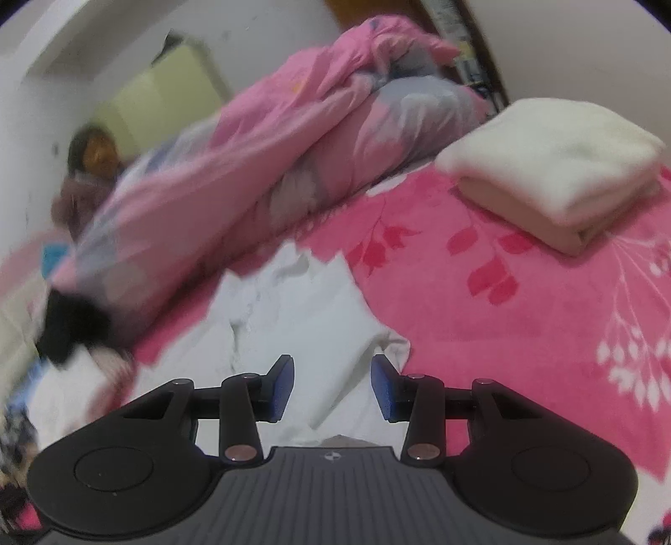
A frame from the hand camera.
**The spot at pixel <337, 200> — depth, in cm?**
67.4

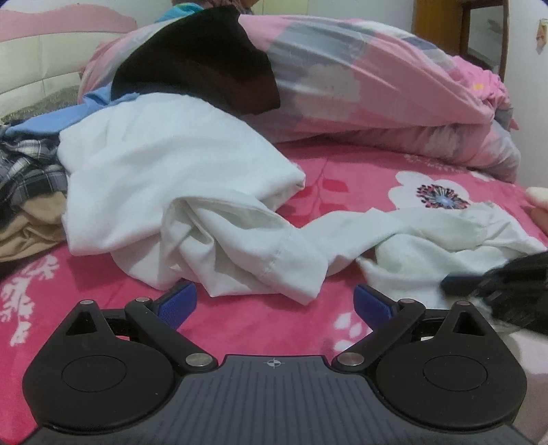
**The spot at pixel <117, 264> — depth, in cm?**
21.2

